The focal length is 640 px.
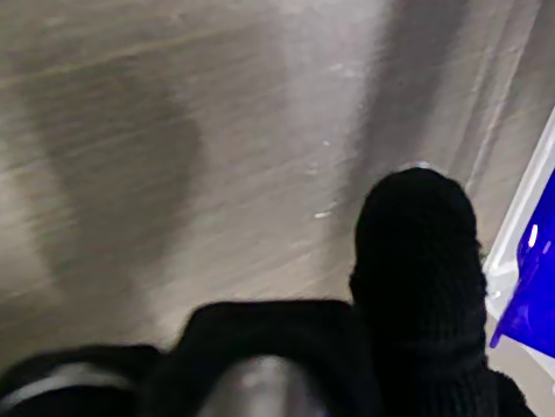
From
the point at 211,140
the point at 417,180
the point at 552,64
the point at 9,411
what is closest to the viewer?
the point at 9,411

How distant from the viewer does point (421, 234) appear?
0.310ft

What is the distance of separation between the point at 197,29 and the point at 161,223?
3.9cm

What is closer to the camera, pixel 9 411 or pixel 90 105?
pixel 9 411

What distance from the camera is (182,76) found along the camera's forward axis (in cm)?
11.5

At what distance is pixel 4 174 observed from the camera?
0.110m

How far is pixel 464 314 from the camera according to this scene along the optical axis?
0.094 metres

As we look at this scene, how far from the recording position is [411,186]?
10.1 cm

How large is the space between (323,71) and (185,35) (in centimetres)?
3.0

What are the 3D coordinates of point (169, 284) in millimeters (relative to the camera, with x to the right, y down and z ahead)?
(-22, 16, 141)

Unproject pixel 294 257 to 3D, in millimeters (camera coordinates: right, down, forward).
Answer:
(5, 12, 155)

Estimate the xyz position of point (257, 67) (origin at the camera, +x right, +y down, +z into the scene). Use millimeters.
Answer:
(-3, -25, 121)

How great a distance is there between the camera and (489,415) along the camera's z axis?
93 mm

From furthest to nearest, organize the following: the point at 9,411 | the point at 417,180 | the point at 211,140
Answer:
the point at 211,140 → the point at 417,180 → the point at 9,411

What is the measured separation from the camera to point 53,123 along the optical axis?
10.9 cm

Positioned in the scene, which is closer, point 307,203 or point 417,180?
point 417,180

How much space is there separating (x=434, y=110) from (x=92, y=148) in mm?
78

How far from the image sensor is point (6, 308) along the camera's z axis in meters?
0.124

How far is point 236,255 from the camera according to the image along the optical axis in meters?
0.145

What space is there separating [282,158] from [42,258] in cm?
4.9

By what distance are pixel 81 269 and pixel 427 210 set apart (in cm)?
6.8

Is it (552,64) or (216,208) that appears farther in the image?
(552,64)

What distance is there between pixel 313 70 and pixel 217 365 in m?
0.076
